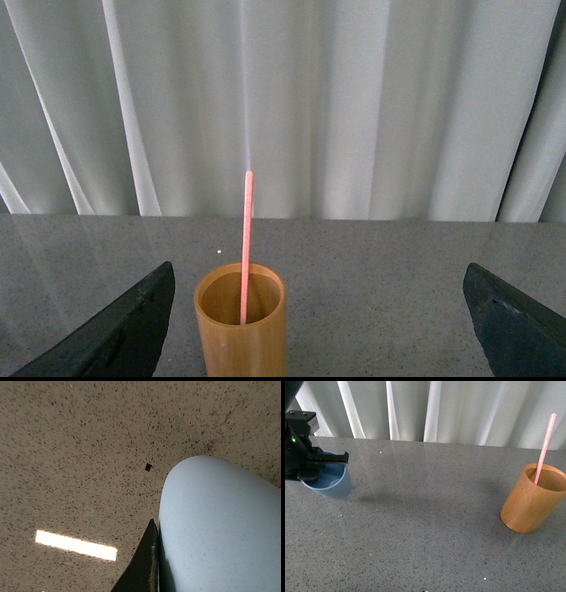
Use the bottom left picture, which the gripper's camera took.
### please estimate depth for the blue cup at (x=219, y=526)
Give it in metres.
Somewhere near 0.060 m.

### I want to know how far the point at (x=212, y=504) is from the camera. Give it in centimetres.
The point at (x=212, y=504) sits about 6.8 cm away.

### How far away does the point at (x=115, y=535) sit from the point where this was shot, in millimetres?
Somewhere near 194 mm.

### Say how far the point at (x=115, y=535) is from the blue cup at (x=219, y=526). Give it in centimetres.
Around 15.0 cm, point to point.

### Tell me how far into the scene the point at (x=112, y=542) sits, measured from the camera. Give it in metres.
It's roughly 0.195 m from the lens.

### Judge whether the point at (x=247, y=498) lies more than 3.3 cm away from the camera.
Yep

